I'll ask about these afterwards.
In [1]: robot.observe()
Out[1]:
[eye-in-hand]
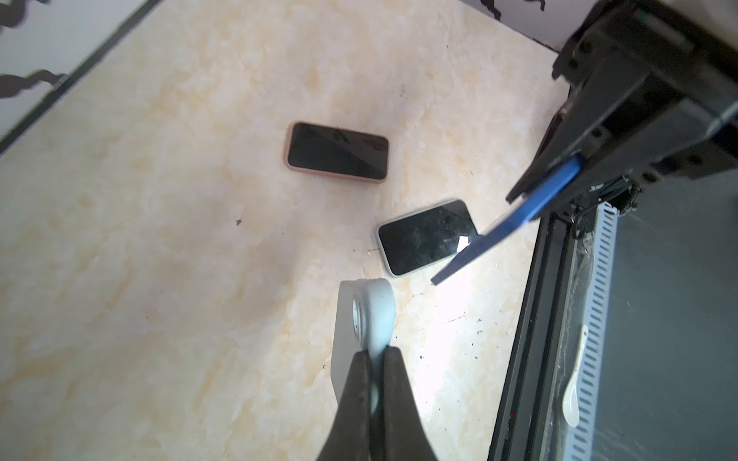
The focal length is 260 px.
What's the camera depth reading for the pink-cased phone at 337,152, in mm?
Around 384mm.
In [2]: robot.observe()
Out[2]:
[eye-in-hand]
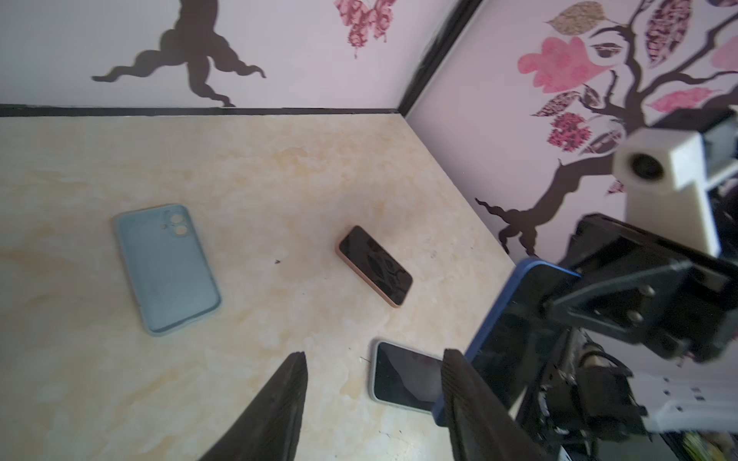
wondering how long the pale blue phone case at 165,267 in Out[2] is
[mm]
Probably 151mm.
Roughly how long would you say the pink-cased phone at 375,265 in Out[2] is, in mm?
Somewhere around 147mm.
